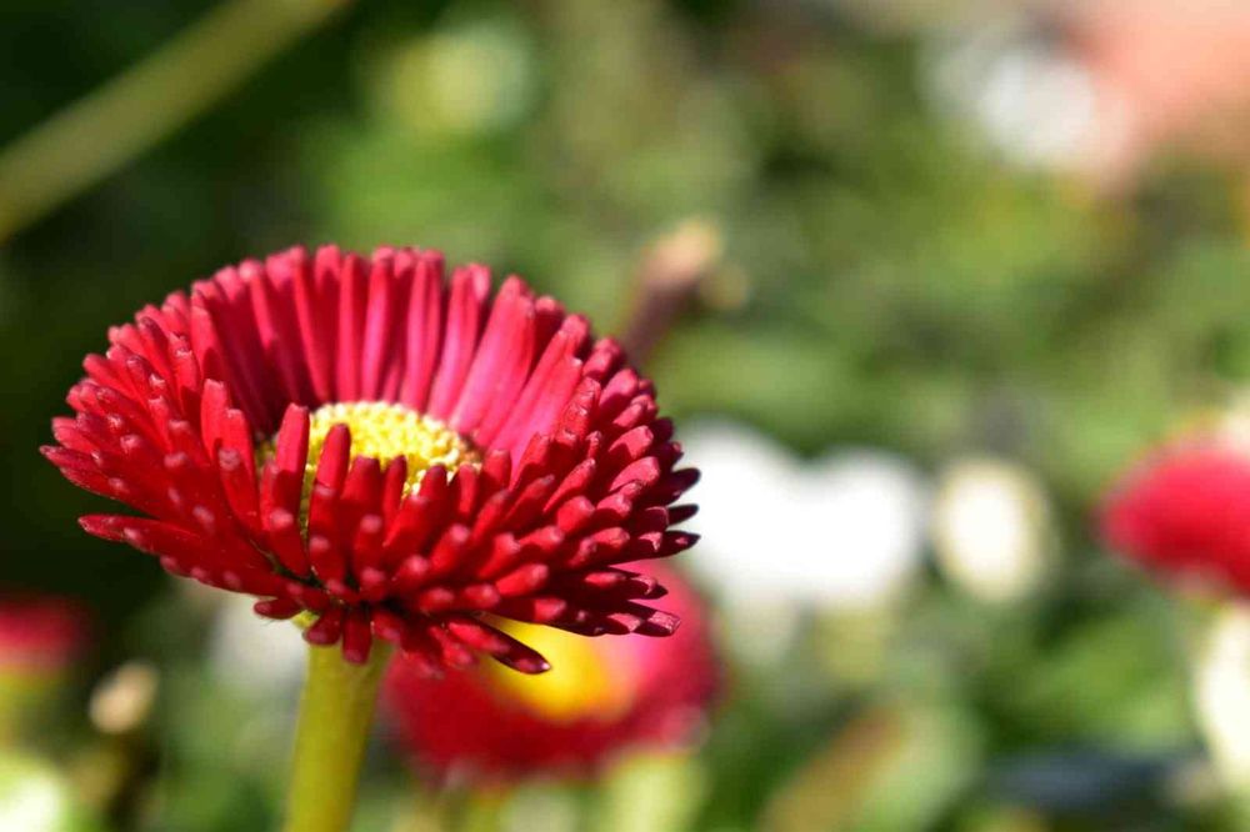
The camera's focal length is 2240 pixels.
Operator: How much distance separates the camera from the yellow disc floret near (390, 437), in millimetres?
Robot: I'd say 152 millimetres.
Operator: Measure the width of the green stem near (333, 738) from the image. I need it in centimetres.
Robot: About 0.4 centimetres.
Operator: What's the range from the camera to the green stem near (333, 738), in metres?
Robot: Maybe 0.143 metres.
